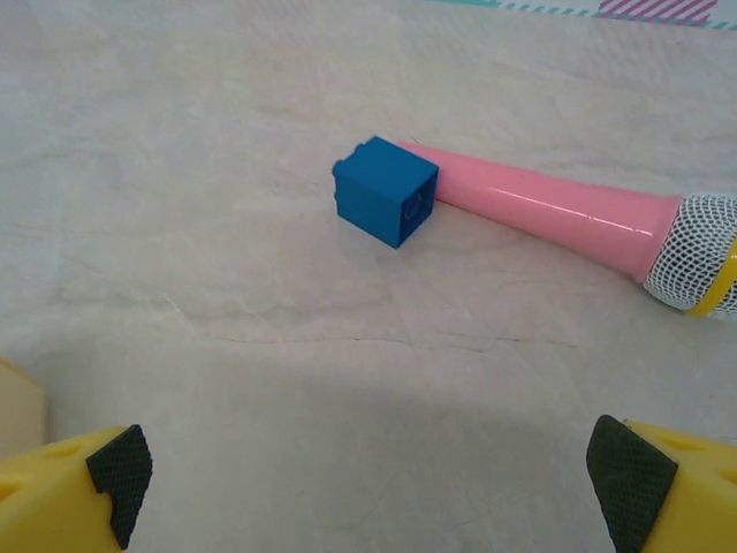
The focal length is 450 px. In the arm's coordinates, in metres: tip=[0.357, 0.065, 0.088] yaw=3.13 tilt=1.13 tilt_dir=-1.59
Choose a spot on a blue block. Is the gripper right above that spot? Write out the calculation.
Blue block: pixel (385, 183)
Spot straight below the gripper: (366, 520)
Gap right in the picture ≈ 0.010 m
Gap up in the picture ≈ 0.129 m
Picture right, in the arm's axes = (cos(yaw), sin(yaw)) = (cos(3.13), sin(3.13)) = (-1.000, 0.012)
Picture up, in the arm's axes = (-sin(yaw), cos(yaw)) = (-0.012, -1.000)
Move = gap right · picture right + gap up · picture up = 0.010 · (-1.000, 0.012) + 0.129 · (-0.012, -1.000) = (-0.012, -0.129) m
Target = tip + move = (0.357, 0.065) + (-0.012, -0.129) = (0.345, -0.064) m
Length of the move = √((-0.012)² + (-0.129)²) = 0.130 m
Lined up (within 0.02 m)? 0.130 ≥ 0.02, so no
